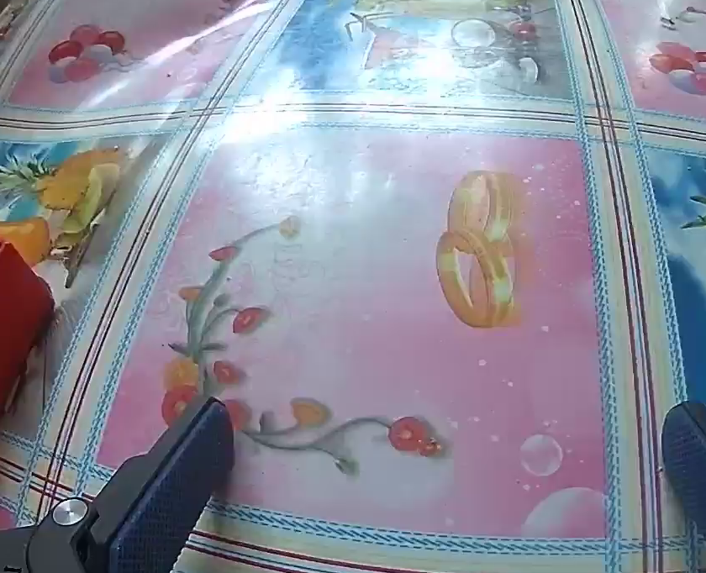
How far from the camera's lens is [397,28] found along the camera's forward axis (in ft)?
0.68

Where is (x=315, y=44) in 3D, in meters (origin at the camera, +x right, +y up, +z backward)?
(-0.019, 0.104, -0.209)

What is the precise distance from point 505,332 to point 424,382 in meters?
0.02

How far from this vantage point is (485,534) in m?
0.10

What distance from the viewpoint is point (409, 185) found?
0.506ft

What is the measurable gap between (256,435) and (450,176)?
0.09m

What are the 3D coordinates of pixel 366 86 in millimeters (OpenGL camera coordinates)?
(3, 75, -186)

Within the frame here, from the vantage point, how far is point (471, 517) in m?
0.10

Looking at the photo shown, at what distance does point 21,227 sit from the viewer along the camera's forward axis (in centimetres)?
17.7

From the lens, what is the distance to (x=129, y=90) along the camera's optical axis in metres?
0.21

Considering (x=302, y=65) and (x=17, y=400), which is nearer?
(x=17, y=400)

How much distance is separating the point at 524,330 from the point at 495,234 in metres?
0.03

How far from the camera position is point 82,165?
18.9 cm

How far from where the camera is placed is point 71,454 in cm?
12.2

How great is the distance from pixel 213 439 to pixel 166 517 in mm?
25

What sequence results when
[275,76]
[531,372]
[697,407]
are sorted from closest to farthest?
[697,407] → [531,372] → [275,76]

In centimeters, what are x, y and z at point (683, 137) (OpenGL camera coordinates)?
(11.5, 5.3, -15.0)

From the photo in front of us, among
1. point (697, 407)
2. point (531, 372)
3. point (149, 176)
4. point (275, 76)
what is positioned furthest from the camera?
point (275, 76)

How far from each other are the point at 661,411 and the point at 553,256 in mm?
51

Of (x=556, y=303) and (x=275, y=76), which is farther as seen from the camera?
(x=275, y=76)

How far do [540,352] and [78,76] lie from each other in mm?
247

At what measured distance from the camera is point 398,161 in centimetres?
16.0
